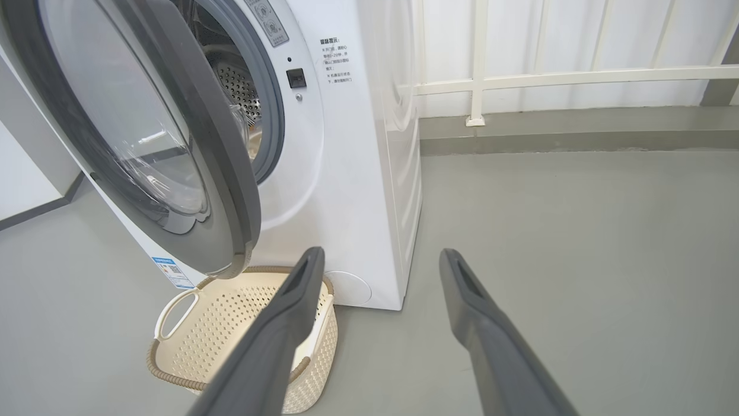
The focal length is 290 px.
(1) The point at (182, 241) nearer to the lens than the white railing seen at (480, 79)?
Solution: yes
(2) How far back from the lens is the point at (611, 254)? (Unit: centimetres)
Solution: 59.5 cm
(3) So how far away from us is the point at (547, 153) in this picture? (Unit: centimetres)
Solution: 96.0 cm
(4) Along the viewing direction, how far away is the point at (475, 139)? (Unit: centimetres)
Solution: 101.0 cm
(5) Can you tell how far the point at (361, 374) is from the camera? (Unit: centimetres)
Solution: 48.7 cm
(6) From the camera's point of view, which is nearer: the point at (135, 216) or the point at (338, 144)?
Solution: the point at (338, 144)
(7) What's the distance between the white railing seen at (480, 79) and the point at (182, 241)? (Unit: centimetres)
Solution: 103.2 cm
